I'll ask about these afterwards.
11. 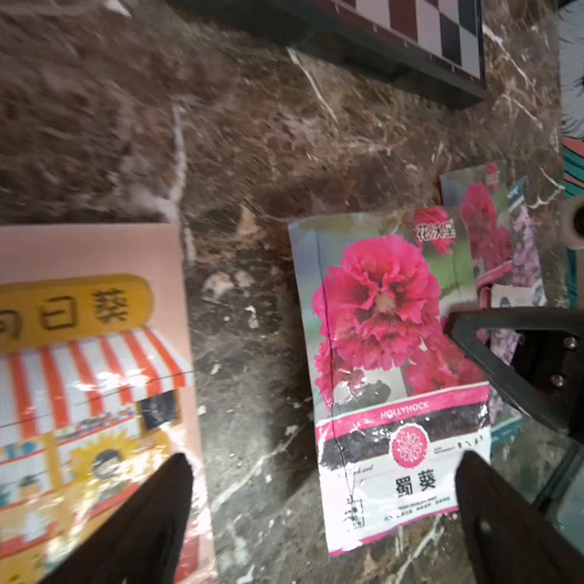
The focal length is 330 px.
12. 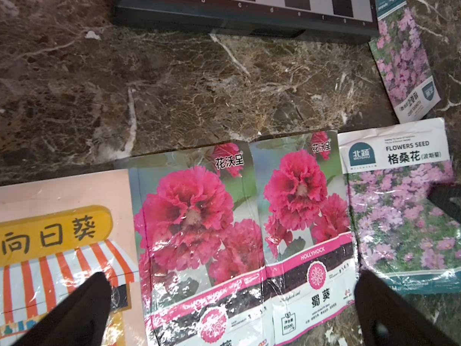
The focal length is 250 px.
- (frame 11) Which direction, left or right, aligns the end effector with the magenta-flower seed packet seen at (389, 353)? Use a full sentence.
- The magenta-flower seed packet seen at (389, 353) is positioned to the gripper's right.
